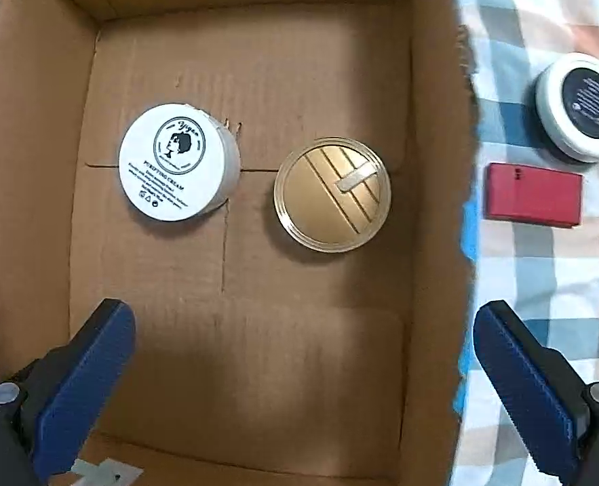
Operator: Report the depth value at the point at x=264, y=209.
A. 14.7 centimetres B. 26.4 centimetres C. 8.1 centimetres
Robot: B
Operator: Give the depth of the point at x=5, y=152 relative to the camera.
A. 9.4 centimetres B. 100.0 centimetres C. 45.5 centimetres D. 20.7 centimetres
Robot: D
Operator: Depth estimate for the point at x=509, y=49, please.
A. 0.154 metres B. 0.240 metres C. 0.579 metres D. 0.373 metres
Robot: B
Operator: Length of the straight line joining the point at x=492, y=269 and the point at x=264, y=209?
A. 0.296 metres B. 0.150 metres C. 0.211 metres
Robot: B
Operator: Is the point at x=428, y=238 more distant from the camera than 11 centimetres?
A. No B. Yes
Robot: B
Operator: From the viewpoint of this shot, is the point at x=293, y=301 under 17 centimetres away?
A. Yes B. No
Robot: B
